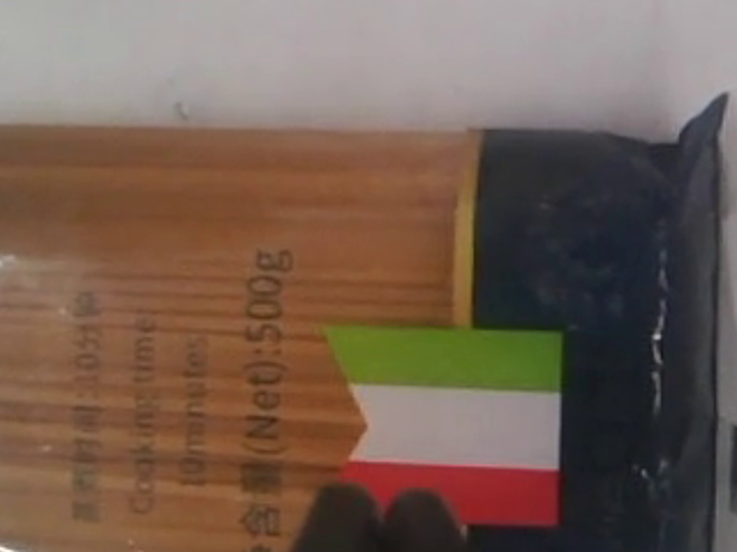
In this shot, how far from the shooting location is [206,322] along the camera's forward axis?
0.17 meters

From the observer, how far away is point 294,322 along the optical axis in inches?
6.70

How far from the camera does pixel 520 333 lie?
0.17 metres

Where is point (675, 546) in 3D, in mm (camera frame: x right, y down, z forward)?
(45, 40, 167)

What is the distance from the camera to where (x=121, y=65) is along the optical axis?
0.665 feet

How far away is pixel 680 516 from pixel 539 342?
3.3 cm

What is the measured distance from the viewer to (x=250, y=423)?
0.562ft

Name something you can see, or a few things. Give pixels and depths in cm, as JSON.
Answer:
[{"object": "spaghetti pack", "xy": [112, 347], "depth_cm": 17.6}]

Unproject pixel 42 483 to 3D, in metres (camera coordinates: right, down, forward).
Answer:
(-0.051, 0.033, 0.180)

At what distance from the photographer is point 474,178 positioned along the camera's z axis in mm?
169

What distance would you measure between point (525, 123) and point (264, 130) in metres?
0.04

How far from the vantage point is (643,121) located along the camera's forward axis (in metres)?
0.18

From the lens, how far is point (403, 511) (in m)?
0.11

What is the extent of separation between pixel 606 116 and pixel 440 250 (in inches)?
1.61

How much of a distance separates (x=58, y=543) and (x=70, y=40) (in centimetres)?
8.7
